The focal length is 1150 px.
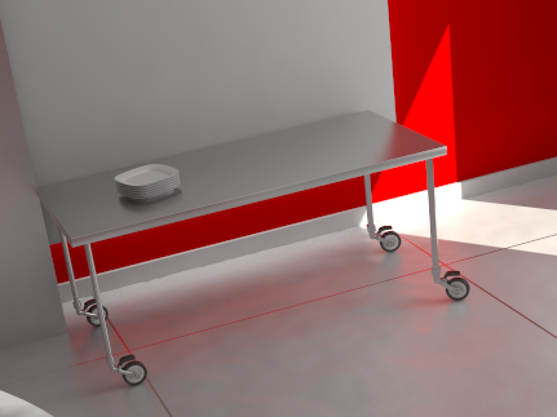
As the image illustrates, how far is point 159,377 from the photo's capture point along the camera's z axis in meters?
4.53

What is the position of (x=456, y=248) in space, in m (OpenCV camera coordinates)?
(0.83, 0.19, 5.42)

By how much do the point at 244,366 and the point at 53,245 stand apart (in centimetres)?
126

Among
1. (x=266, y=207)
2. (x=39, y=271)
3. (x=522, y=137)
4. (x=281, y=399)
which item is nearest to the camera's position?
(x=281, y=399)

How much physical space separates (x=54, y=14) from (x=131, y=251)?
1247 mm

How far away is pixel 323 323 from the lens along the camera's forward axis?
15.8 ft

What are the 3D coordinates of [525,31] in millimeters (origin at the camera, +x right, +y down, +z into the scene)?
(1214, -866, 5888)

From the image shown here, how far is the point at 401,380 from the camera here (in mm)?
4303

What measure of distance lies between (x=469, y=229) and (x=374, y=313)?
3.19 feet

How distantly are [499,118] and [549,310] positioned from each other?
1.54 meters

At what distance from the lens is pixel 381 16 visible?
524 centimetres

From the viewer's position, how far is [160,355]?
15.5ft

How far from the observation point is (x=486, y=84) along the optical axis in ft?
19.3

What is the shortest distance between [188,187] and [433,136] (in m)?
1.74

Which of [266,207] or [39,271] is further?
[266,207]

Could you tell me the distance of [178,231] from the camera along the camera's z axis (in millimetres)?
5498

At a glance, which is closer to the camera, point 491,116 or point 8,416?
point 8,416

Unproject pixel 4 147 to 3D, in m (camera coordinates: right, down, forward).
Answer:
(-1.13, -0.25, 4.70)

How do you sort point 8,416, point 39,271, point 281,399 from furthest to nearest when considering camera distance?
point 39,271
point 281,399
point 8,416

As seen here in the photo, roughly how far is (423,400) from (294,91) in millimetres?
1664

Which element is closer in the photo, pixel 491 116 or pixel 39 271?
pixel 39 271

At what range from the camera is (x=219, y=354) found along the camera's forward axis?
4.67m

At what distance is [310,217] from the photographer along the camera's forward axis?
5740mm
